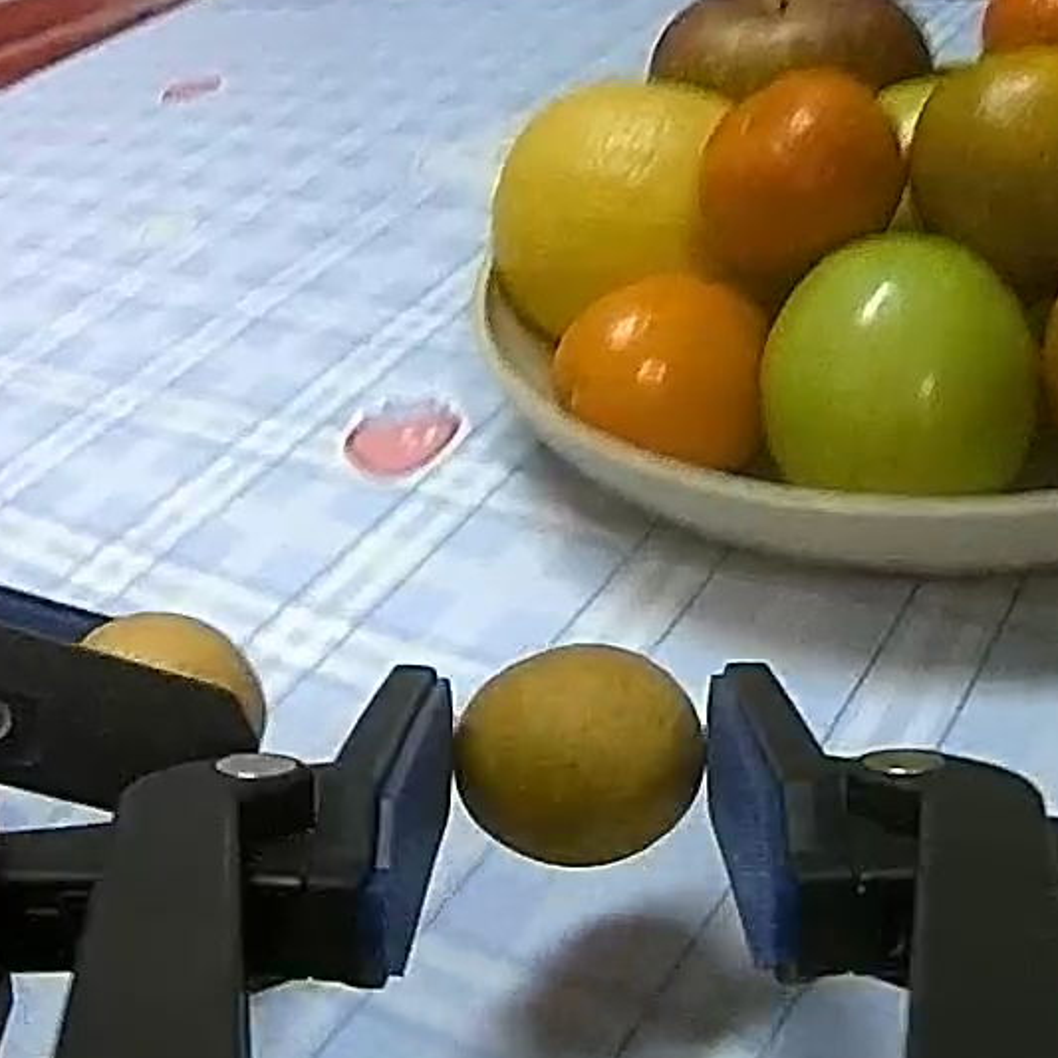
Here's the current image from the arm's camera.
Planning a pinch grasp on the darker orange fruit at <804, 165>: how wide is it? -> About 3.7 centimetres.
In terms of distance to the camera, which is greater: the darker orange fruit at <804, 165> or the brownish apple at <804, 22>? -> The brownish apple is further.
